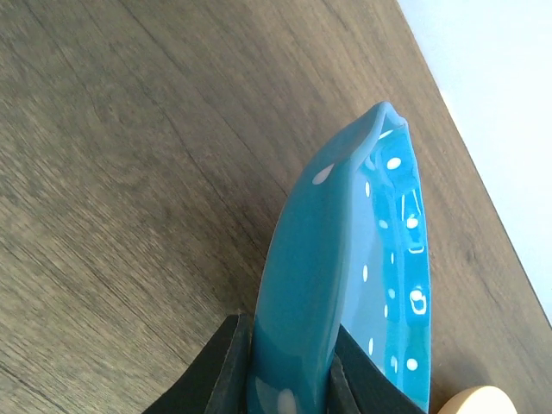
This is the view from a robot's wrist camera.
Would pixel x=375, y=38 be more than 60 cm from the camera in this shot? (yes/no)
no

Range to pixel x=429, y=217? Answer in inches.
12.6 in

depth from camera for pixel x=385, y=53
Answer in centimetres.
29.9 cm

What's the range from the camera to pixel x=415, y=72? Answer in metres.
0.327 m

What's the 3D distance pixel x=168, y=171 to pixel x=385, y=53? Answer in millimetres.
231 mm

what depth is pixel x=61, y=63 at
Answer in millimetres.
148 mm

